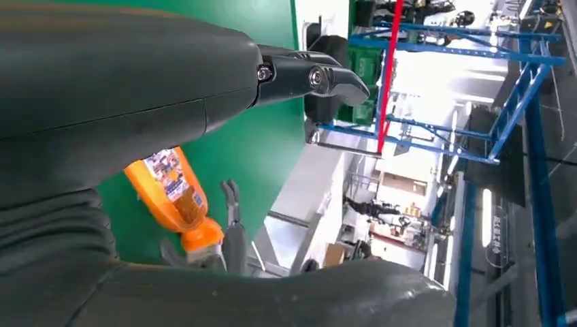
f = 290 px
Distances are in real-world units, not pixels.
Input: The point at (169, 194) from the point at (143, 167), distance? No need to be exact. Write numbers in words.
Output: Six centimetres
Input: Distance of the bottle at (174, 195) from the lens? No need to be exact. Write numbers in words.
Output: Forty-two centimetres
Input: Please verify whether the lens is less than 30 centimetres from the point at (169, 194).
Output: No
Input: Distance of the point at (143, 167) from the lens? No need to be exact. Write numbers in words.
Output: Thirty-seven centimetres
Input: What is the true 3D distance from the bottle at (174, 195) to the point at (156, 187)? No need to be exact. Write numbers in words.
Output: Three centimetres
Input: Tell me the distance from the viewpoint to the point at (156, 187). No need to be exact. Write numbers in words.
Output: Thirty-nine centimetres
